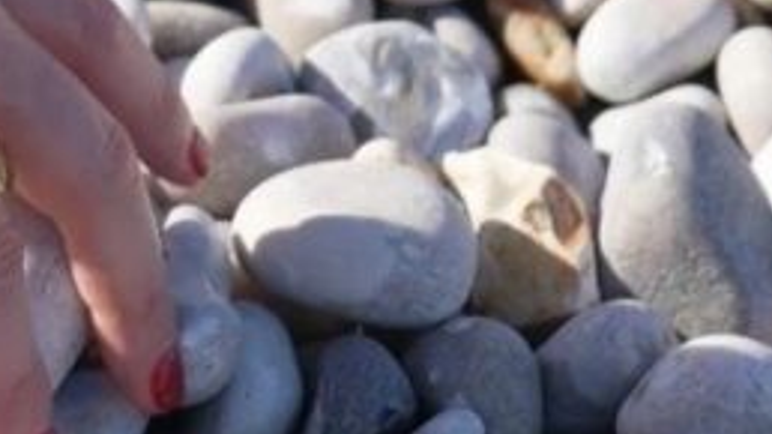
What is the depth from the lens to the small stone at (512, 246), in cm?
105.5
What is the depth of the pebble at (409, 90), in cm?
112.2
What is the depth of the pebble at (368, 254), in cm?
102.4
